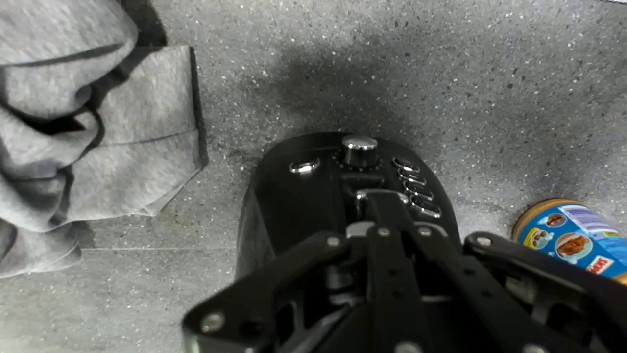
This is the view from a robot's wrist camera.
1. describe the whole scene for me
The gripper is reaching over a black appliance with buttons and a knob, on a speckled grey surface. A bunched-up grey cloth lies to the left, and a container with a blue label is partly in view at the right edge.
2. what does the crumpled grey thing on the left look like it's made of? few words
soft knit fabric
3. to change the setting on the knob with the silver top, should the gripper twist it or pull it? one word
twist
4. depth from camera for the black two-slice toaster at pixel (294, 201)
I'd estimate 0.212 meters.
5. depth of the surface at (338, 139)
About 0.279 meters.
